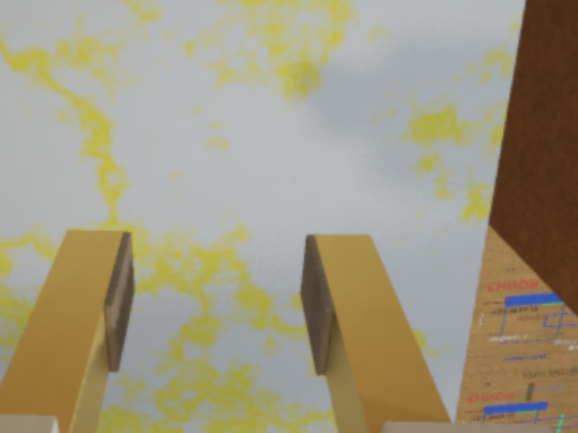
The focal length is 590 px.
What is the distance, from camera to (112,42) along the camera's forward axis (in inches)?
13.36

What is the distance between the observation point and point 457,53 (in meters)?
0.38

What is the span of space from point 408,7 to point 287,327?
0.24 metres

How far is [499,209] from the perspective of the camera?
109.7cm

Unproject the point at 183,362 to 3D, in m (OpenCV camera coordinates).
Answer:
(-0.084, 0.115, 0.462)

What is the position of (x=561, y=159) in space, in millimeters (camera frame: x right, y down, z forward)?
(387, -83, 905)

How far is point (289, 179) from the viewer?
40.2cm

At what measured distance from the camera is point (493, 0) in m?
0.37

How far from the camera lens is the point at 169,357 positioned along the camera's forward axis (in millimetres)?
458

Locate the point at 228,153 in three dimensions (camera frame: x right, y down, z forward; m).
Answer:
(-0.040, -0.041, 0.385)

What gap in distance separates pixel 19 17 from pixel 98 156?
0.318 feet

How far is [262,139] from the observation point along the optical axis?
38.5 cm

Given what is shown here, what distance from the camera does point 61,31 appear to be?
0.33 m

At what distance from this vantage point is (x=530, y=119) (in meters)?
0.97
